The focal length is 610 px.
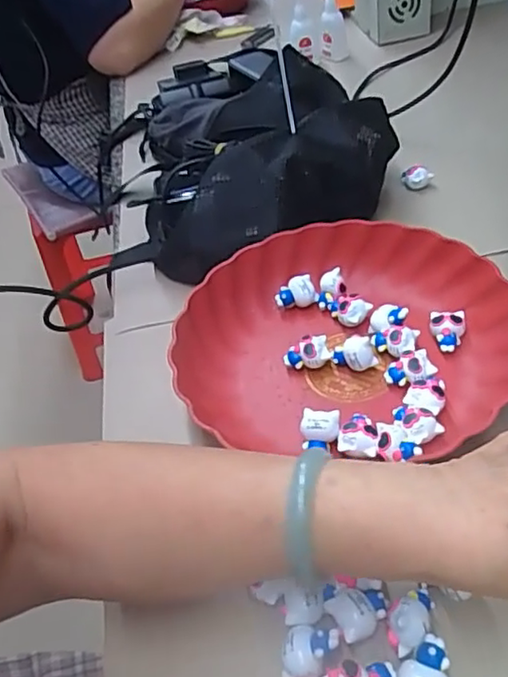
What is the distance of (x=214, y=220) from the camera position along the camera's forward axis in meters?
0.545

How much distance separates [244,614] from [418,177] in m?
0.458

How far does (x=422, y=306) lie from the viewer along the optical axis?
1.605 feet

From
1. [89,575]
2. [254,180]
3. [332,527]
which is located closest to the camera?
[332,527]

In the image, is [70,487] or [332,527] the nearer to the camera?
[332,527]

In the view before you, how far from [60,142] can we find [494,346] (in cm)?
100.5

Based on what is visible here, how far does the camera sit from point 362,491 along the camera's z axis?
0.866 feet

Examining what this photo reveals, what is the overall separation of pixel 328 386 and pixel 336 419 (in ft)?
0.167

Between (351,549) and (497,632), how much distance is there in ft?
0.372

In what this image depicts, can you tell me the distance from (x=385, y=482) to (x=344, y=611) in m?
0.089

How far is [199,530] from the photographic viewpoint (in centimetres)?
28.3

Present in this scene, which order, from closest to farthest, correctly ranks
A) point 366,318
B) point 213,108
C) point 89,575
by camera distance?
point 89,575 → point 366,318 → point 213,108

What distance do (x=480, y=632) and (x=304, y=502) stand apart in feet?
0.420

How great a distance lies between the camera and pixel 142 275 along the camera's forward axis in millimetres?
577

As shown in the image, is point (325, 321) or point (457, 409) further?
point (325, 321)

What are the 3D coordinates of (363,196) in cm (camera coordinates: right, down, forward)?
(9.9, -12.5, 53.4)

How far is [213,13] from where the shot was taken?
3.548 ft

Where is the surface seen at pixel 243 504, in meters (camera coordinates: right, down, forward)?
(-0.004, 0.077, 0.280)

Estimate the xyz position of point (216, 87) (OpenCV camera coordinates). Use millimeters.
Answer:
(-45, -314, 775)

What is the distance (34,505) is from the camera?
29.9 cm

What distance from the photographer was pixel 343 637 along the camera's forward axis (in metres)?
0.301

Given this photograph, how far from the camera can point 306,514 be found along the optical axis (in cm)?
27.0

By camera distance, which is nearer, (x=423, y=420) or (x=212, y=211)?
(x=423, y=420)
